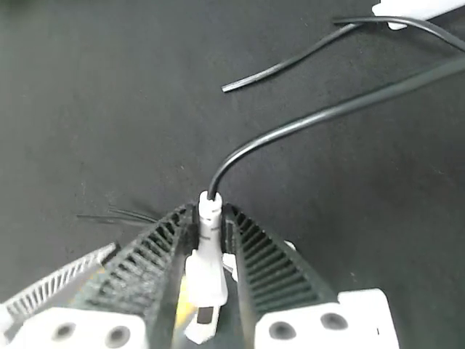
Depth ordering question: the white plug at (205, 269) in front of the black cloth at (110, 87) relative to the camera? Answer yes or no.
yes
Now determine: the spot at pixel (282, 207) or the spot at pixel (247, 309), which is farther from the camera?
spot at pixel (282, 207)
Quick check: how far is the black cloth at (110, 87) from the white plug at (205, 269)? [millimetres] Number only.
280
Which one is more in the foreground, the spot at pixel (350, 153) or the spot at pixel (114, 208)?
spot at pixel (350, 153)
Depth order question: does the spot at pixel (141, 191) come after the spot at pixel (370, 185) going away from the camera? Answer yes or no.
yes
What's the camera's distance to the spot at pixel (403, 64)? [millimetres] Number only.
232
